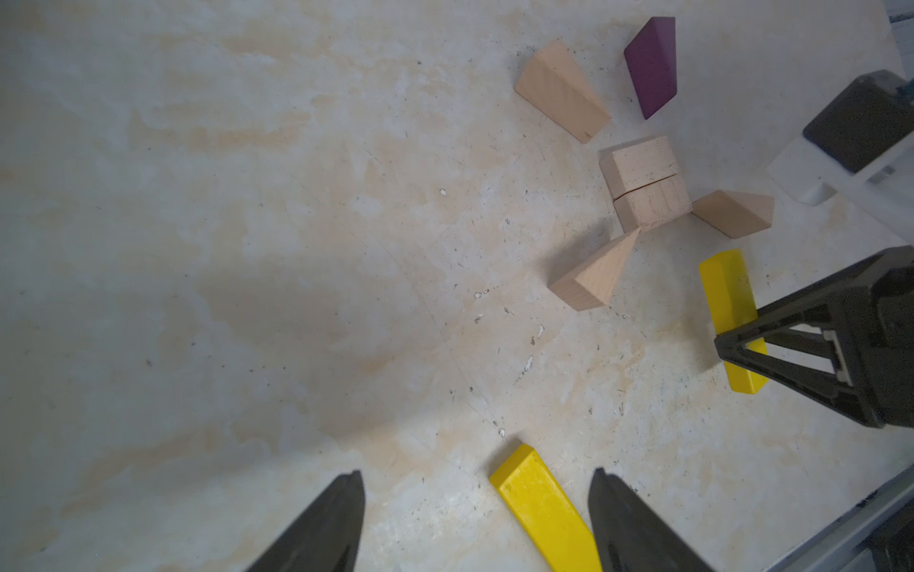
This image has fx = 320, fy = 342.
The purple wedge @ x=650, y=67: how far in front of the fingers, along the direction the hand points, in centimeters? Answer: 22.8cm
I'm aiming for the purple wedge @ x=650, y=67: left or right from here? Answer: Right
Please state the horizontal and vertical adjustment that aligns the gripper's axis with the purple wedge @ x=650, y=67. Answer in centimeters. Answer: 14.4cm right and 12.3cm up
